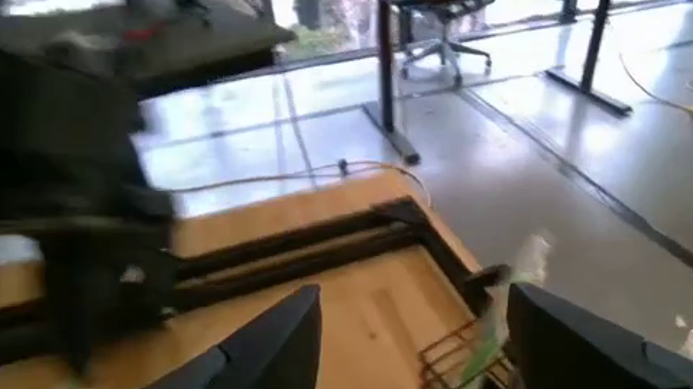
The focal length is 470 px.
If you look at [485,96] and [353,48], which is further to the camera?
[353,48]

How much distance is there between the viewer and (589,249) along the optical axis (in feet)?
5.892

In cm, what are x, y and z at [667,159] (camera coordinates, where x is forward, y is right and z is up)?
(229.5, 164.7, 18.0)

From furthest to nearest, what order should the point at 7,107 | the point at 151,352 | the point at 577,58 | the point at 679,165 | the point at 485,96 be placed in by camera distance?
the point at 577,58 > the point at 485,96 > the point at 679,165 > the point at 151,352 > the point at 7,107

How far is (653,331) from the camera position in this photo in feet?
4.697

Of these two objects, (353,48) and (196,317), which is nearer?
(196,317)

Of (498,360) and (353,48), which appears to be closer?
(498,360)

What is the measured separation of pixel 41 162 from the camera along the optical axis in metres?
0.192

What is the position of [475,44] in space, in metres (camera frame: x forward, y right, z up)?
(3.733, 1.031, 1.197)

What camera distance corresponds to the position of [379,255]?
1.938ft

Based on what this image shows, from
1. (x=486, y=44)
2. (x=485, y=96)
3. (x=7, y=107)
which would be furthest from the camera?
(x=486, y=44)

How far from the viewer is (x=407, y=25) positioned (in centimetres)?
353.6

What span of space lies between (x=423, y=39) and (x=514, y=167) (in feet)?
5.351

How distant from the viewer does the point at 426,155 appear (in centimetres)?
254.3

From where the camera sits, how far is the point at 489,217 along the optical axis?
6.708 ft

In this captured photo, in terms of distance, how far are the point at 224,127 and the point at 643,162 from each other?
234.6cm

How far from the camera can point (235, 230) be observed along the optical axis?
654mm

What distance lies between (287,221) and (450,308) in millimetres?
264

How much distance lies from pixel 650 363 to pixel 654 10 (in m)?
5.457

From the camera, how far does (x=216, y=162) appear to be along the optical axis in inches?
101.84

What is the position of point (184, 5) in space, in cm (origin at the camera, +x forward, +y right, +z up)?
(113.5, -37.4, 43.9)

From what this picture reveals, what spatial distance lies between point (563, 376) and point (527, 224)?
2.036m

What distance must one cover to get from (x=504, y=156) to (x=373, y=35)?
1.762 meters
